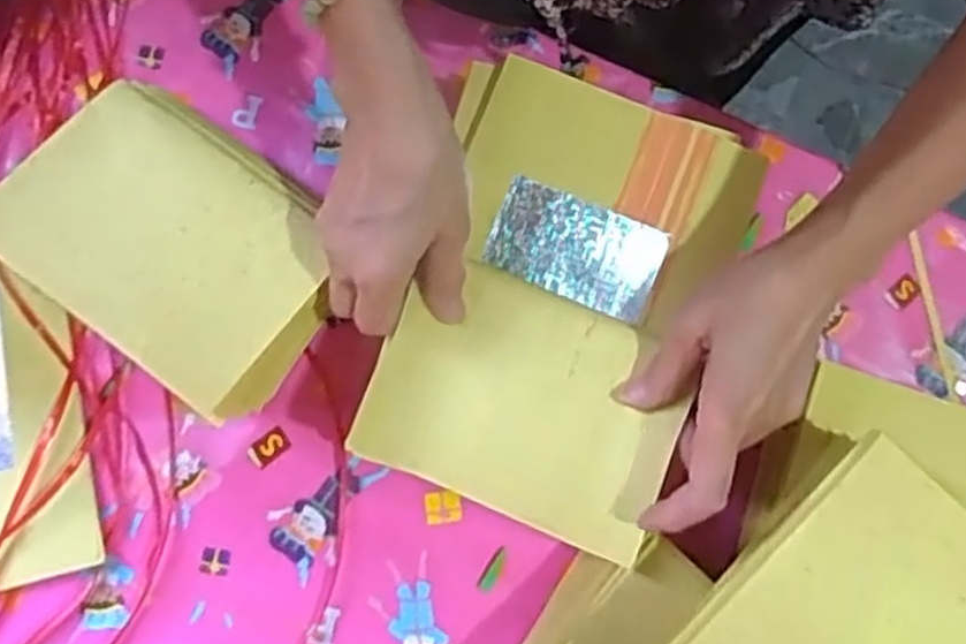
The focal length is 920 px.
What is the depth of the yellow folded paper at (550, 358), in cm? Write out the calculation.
Edges: (627, 98), (490, 508)
True size ≈ 23.3 cm
Apparent size = √((627 − 490)² + (508 − 98)²) = 432 px
Depth = focal length × true size ÷ apparent size = 920 × 23.3 ÷ 432 = 49.6 cm
